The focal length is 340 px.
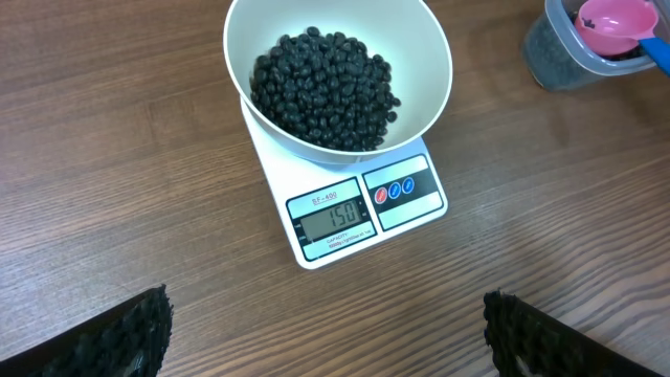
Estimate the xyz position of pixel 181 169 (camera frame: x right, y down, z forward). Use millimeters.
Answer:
(-136, -18, 299)

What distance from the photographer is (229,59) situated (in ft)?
0.72

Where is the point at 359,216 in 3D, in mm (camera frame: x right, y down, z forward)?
(20, 23, 299)

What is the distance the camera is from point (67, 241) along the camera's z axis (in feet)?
0.87

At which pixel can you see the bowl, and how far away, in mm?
(428, 64), 280 mm

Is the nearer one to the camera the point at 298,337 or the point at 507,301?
the point at 507,301

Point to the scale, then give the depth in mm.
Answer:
(356, 209), 299 mm

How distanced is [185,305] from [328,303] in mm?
116

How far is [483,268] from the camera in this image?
12.97 inches

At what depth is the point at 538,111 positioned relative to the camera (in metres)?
0.40

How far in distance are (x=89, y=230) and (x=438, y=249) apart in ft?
0.99

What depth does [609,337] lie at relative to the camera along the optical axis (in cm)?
33.7

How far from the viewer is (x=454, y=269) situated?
1.061 ft

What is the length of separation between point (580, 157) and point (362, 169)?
0.27m

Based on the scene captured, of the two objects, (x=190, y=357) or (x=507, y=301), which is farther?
(x=190, y=357)

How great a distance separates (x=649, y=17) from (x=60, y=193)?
0.60 m

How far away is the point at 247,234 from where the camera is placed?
295 mm

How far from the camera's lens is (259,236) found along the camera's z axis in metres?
0.30

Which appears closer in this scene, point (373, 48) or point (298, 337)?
point (298, 337)
